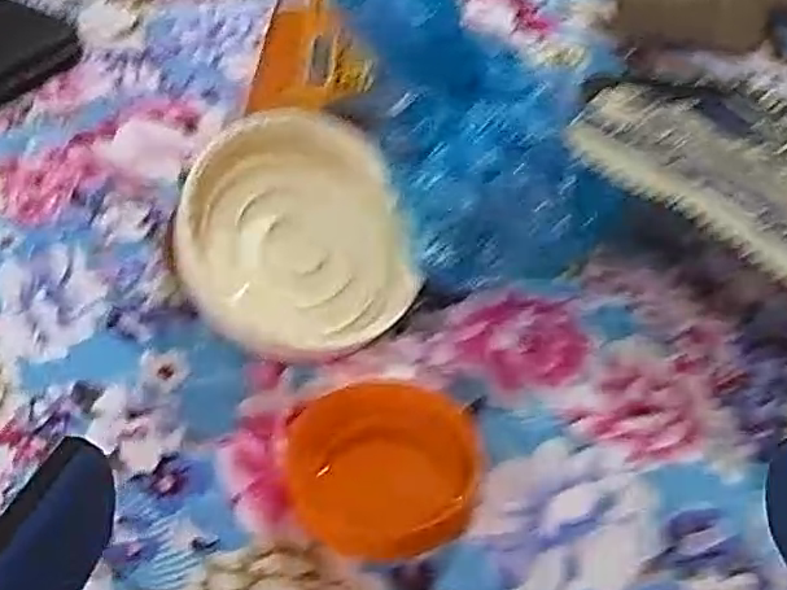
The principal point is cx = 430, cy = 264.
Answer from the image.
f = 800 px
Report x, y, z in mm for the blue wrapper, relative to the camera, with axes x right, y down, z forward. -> (10, -24, 194)
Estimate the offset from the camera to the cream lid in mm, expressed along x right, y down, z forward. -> (-34, 8, 193)
